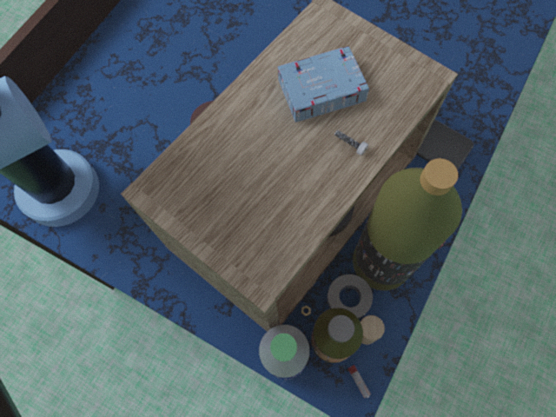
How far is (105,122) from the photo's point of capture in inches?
32.59

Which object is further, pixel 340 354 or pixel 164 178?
pixel 340 354

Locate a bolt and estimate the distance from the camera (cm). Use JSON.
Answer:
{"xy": [353, 142], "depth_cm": 54.1}

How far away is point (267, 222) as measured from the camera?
0.52 m

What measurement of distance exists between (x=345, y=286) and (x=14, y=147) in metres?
0.47

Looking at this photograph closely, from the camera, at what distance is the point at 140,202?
0.53 meters

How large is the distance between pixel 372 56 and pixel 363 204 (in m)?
0.23

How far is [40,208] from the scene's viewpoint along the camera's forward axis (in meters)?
0.73

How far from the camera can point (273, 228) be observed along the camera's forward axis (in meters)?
0.52

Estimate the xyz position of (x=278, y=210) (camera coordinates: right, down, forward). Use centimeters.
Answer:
(0.0, 0.2, 52.6)

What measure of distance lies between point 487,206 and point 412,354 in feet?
1.79

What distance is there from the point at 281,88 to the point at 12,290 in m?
1.30

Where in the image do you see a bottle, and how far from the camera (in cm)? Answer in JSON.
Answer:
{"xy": [284, 351], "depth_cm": 53.8}

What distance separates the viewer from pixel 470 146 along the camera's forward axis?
781 mm

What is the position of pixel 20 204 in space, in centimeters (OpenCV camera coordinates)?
(-39.7, -0.6, 73.8)

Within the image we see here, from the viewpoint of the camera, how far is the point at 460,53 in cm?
85.8

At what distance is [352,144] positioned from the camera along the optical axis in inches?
21.37

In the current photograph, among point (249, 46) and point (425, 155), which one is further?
point (249, 46)

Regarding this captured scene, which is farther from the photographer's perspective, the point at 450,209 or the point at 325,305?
the point at 325,305
